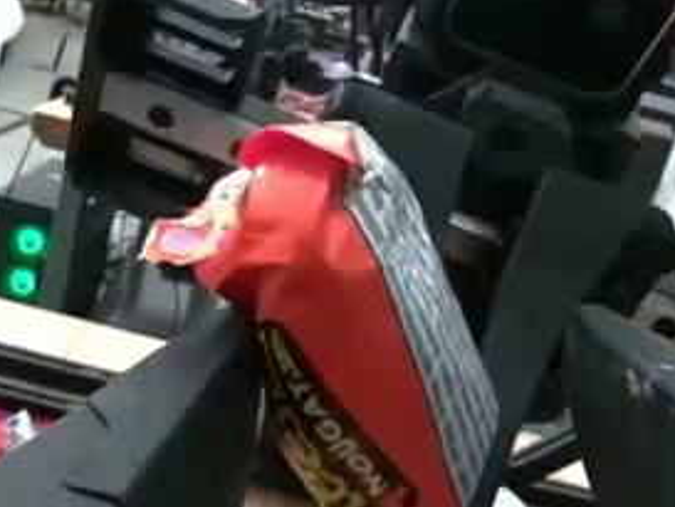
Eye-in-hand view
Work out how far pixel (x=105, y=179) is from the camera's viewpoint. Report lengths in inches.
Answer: 7.5 inches
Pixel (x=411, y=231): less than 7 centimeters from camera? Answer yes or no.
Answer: no
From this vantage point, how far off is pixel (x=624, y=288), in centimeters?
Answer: 16.2 centimeters
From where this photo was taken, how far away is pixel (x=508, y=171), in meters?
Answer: 0.173 meters
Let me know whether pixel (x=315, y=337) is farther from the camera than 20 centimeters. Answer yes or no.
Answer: no
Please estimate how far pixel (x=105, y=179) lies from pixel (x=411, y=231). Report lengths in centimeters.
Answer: 11.1 centimeters
